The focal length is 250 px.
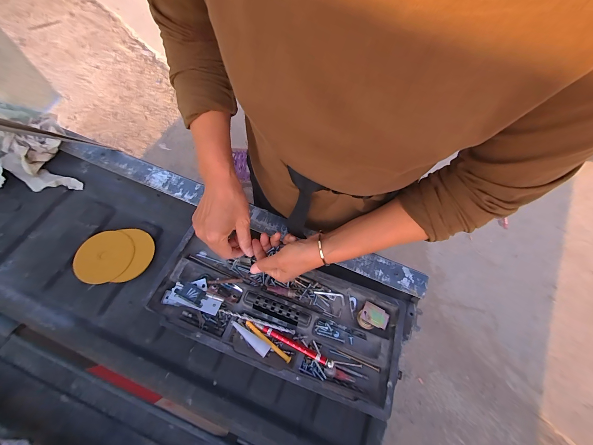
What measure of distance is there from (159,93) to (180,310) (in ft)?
5.81

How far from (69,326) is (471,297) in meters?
1.55

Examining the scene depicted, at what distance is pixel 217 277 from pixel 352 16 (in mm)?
434

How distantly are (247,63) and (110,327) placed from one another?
0.47 metres

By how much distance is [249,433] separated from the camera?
37.5 cm

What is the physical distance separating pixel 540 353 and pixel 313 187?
1496mm

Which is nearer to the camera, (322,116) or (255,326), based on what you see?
(322,116)

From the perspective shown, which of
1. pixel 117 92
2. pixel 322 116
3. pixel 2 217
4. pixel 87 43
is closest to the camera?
pixel 322 116

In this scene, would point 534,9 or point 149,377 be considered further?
point 149,377

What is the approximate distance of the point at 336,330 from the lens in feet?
1.45

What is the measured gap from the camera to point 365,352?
0.43 m

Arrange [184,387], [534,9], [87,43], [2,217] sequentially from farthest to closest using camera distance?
[87,43] → [2,217] → [184,387] → [534,9]

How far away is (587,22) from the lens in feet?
0.42

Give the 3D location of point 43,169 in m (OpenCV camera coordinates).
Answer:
(-0.560, -0.118, 0.552)

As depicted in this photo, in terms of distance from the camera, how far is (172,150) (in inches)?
61.53

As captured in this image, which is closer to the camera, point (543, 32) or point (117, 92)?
point (543, 32)

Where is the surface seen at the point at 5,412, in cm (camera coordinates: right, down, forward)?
(-45.1, 29.5, 38.7)

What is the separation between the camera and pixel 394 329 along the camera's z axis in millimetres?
430

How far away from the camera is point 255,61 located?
202 millimetres

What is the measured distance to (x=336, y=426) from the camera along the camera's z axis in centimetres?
39.4

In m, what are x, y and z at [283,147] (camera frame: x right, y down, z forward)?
(-0.015, -0.087, 0.292)

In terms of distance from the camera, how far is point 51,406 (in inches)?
15.96

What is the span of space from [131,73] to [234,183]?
2.03 metres
